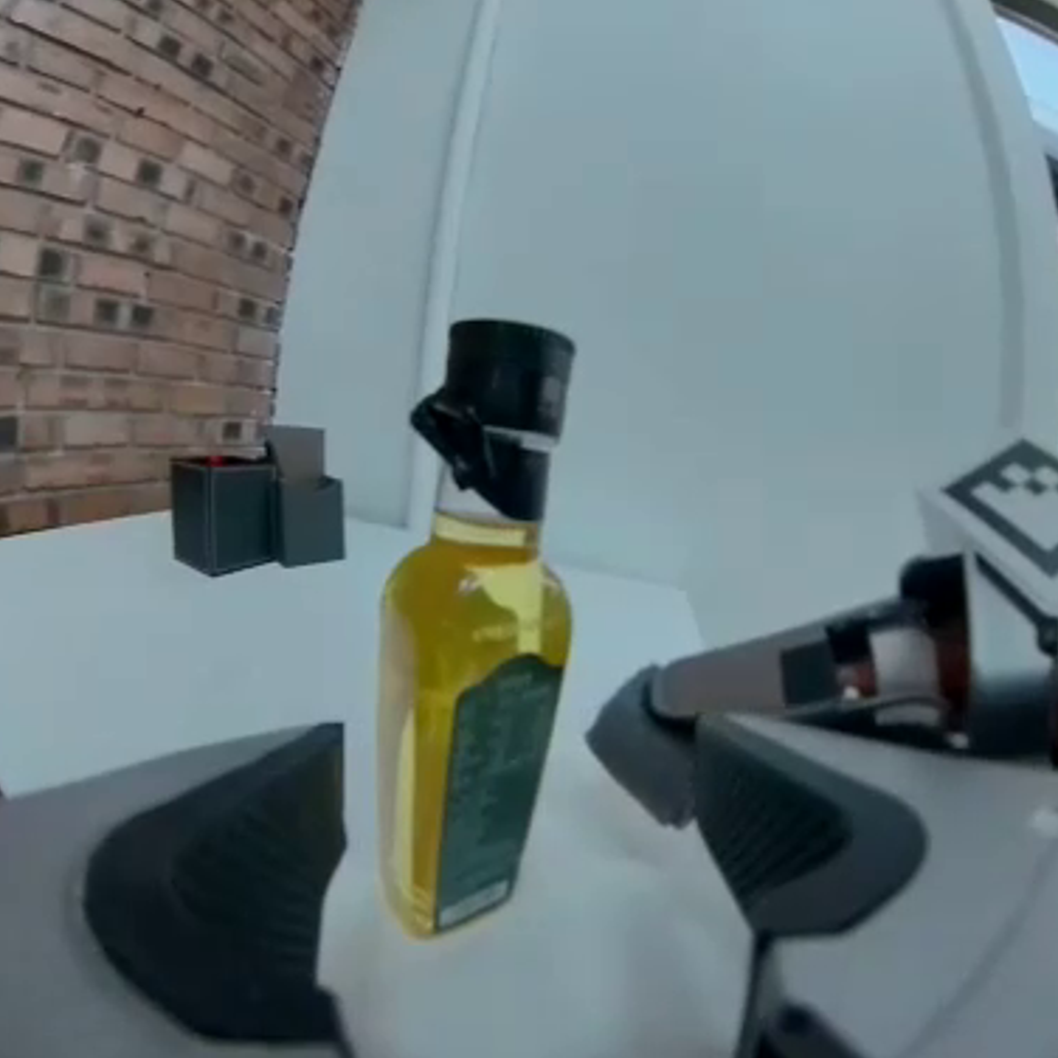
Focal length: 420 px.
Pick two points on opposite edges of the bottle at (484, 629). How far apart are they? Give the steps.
Physical size ≈ 4.8 cm
Edges: (380, 625), (568, 634)
Size in the image = √((568 − 380)² + (634 − 625)²) = 188 px
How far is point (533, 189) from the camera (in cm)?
56.1
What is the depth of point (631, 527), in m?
0.58
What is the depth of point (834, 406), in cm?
46.6
